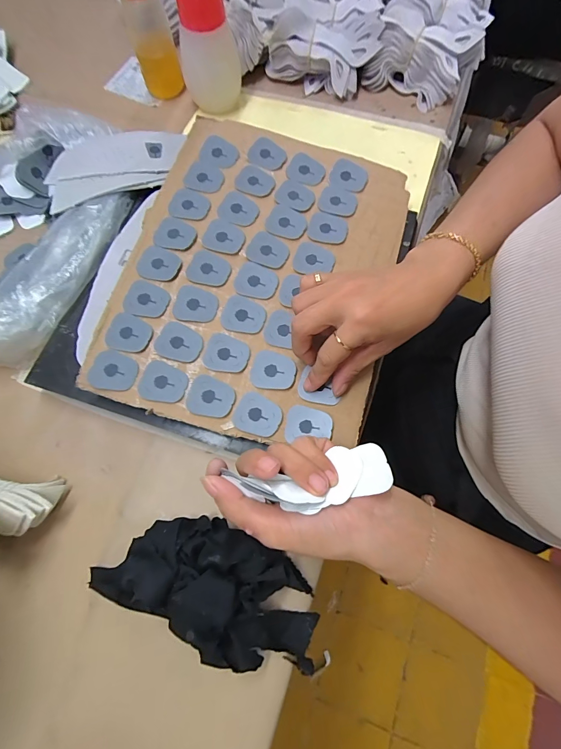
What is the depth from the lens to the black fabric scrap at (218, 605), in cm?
26.0
